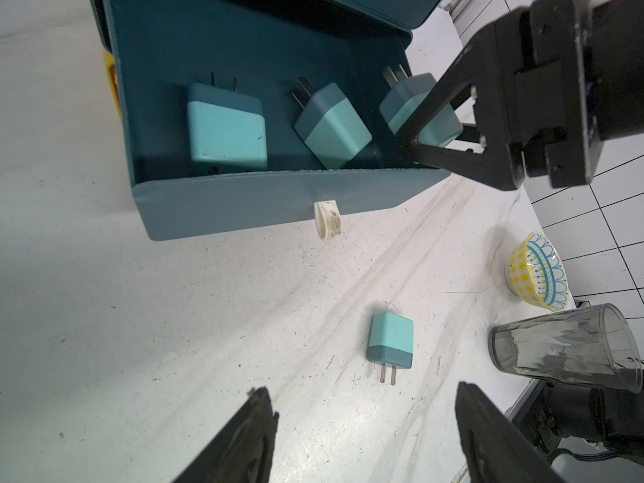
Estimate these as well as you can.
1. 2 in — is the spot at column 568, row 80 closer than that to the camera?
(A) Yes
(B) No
(B) No
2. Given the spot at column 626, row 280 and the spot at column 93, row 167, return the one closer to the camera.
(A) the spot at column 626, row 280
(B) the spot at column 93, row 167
(B) the spot at column 93, row 167
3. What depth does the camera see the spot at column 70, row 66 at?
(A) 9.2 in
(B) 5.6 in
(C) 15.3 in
(A) 9.2 in
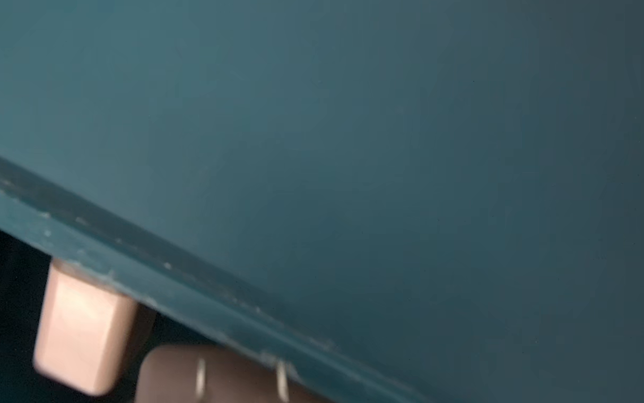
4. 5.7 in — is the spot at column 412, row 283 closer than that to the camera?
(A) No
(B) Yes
(B) Yes
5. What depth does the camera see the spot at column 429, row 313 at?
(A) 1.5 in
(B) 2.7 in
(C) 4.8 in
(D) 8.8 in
(B) 2.7 in
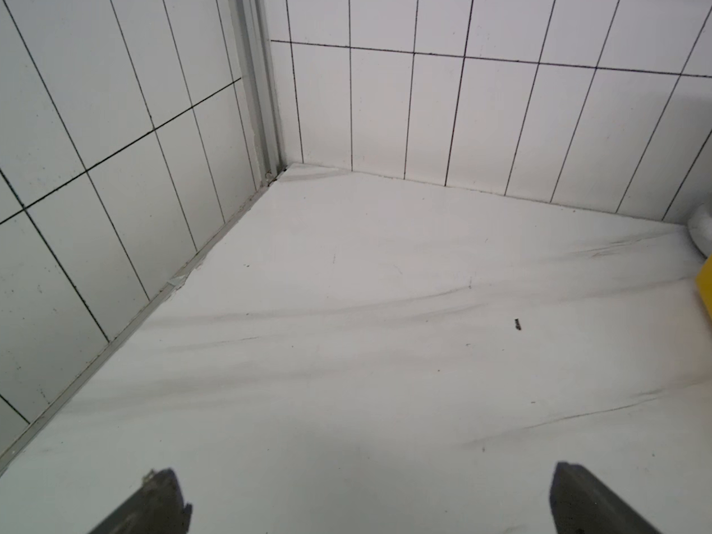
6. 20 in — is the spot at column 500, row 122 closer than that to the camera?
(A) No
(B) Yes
(B) Yes
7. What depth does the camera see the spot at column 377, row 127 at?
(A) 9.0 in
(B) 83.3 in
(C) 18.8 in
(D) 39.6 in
(C) 18.8 in
